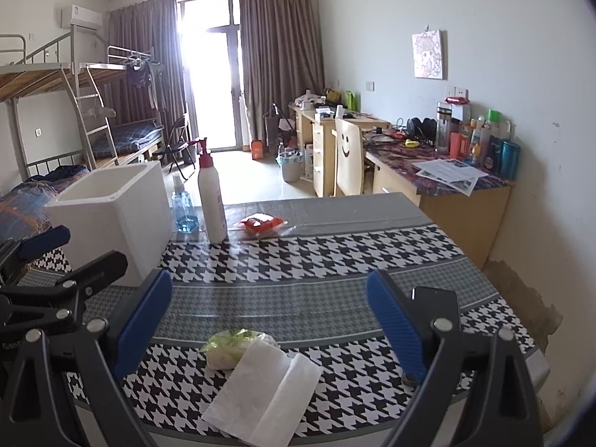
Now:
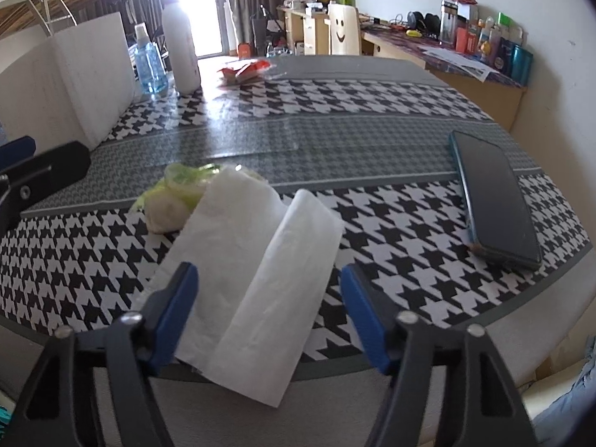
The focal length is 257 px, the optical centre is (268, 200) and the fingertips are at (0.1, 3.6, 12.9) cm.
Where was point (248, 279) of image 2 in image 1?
[268, 400]
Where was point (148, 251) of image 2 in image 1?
[207, 378]
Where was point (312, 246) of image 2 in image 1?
[302, 383]
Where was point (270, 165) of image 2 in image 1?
[281, 327]
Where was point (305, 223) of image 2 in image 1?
[299, 372]
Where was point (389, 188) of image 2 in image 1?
[356, 343]
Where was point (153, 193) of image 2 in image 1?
[211, 348]
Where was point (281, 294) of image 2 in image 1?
[285, 407]
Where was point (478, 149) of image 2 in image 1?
[432, 299]
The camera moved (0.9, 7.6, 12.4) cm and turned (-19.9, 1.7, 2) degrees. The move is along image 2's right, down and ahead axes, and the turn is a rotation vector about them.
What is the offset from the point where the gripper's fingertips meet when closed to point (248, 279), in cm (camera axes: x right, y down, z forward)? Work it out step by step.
Same point in image 1: (268, 400)
Lens distortion: too large to triangulate
Depth by eye ≈ 12.4 cm
Right of the camera ≈ -1.0 cm
Down from the camera ≈ 4.0 cm
From the fingertips = (right, down, depth) − fingertips = (-1.0, 4.0, 12.4) − (0.1, 3.6, 12.9) = (-1.1, 0.4, -0.5) cm
Would the fingertips close on that exact spot? yes
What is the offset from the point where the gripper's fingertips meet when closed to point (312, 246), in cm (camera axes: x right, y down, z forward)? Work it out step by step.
Same point in image 1: (302, 383)
Lens distortion: too large to triangulate
Depth by eye ≈ 12.8 cm
Right of the camera = (x − centre x) × depth / focal length = (312 − 268) × 12.8 / 257 = 2.2 cm
Down from the camera = (y − centre y) × depth / focal length = (246 − 200) × 12.8 / 257 = 2.3 cm
From the fingertips = (right, down, depth) − fingertips = (2.2, 2.3, 12.8) − (0.1, 3.6, 12.9) = (2.1, -1.3, -0.1) cm
Would the fingertips close on that exact spot? maybe
